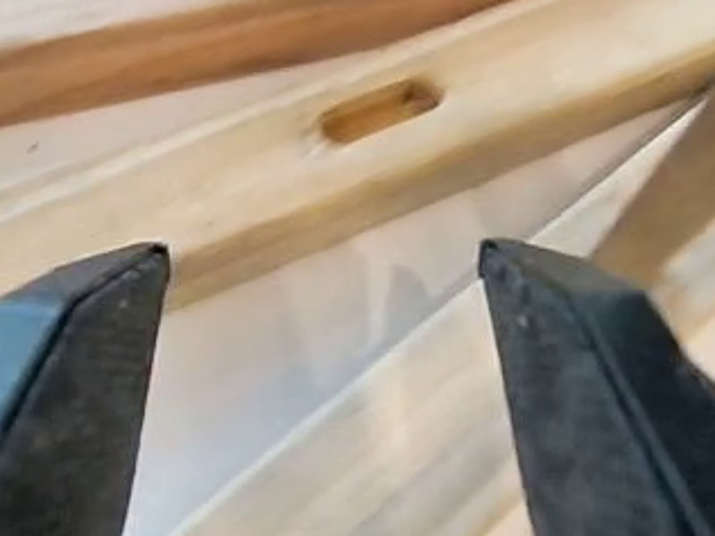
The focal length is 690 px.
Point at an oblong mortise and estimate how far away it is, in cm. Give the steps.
Location: (403, 100)
Endpoints: (322, 132), (435, 87)
Size in the image = sqrt((435 - 322)^2 + (132 - 87)^2) = 122 px
Real size: about 2.9 cm
Distance = focal length * real size / size in the image = 690 * 2.9 / 122 = 16.4 cm
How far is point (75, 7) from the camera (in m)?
0.161
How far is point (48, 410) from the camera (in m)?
0.065
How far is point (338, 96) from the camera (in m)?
0.158
